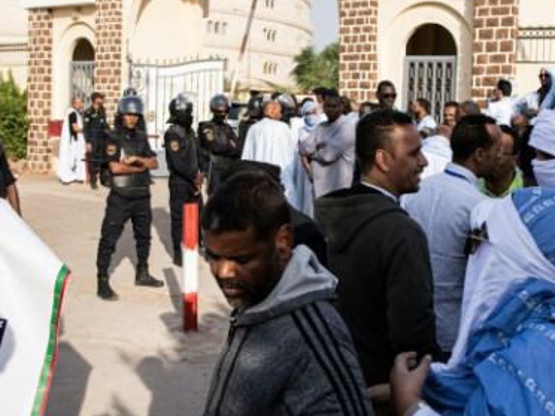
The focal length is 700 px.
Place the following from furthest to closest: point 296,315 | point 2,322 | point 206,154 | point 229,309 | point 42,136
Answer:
point 42,136 > point 206,154 > point 229,309 > point 2,322 > point 296,315

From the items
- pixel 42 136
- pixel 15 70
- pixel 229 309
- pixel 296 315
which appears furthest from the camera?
pixel 15 70

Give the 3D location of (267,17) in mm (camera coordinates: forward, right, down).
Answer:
(53538, -747, -14759)

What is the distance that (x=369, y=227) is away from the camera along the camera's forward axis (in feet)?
7.47

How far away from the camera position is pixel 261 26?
5318 centimetres

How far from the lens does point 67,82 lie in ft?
58.3

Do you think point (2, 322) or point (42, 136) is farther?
point (42, 136)

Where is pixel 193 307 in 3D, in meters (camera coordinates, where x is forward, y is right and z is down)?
(5.71, -0.65, 0.78)

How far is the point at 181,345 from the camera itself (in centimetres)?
551

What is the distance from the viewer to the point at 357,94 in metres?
11.9

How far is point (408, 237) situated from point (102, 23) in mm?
15080

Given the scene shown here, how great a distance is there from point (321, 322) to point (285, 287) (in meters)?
0.11

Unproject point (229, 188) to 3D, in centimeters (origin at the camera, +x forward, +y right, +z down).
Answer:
(157, -10, -4)

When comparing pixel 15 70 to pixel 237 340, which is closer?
pixel 237 340

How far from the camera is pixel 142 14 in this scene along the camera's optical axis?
54.0 feet

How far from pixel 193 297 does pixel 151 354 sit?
0.56 metres

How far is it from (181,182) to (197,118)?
8.08m

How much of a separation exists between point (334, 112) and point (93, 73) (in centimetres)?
1170

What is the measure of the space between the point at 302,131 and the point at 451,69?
14.8ft

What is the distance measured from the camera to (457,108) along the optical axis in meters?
7.62

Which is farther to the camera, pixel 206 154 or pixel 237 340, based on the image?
pixel 206 154

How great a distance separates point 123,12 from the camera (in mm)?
15606

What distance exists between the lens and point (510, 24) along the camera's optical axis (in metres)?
10.1
